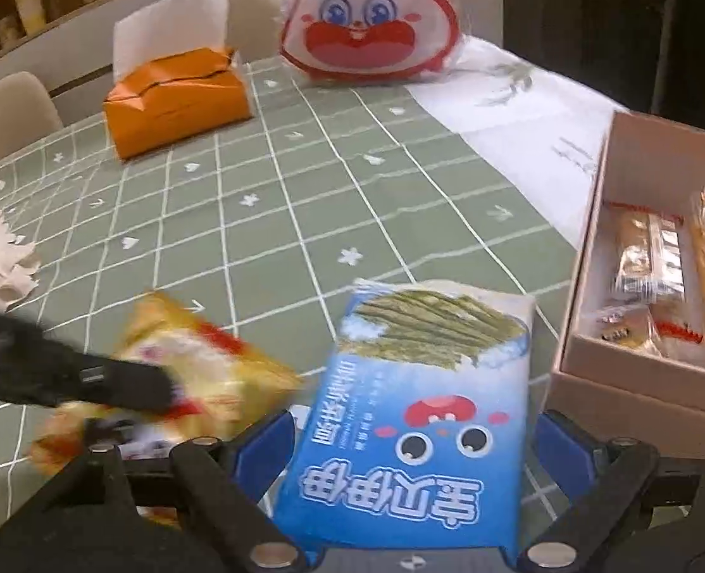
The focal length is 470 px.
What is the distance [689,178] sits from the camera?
0.773ft

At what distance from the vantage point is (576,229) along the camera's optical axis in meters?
0.270

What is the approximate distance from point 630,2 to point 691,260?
7.379ft

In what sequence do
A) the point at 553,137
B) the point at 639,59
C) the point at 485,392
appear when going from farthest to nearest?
the point at 639,59, the point at 553,137, the point at 485,392

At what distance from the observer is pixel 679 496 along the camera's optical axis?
0.227 feet

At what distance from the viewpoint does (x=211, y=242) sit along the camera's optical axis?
1.041ft

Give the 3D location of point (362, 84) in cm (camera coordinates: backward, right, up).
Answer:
(-50.2, 0.6, 22.8)

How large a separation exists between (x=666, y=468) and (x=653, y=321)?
0.446ft

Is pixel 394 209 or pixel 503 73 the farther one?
pixel 503 73

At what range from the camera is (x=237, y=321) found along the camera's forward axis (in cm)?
25.6

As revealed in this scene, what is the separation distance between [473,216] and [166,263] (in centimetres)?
20.9

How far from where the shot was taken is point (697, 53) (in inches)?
59.21

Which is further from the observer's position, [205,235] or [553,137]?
[553,137]

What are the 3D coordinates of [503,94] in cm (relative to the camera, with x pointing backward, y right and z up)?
(-43.7, 14.9, 19.9)

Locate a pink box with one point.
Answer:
(591, 283)

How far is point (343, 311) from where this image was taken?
9.82 inches

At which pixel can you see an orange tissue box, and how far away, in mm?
(180, 109), 447 mm

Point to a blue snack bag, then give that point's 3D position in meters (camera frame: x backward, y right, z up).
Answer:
(420, 416), at (-0.177, 0.026, -0.050)

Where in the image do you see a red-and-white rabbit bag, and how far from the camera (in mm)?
(373, 17), 448 mm

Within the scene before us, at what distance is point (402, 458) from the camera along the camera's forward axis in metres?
0.166

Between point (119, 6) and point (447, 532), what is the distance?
1.401 metres
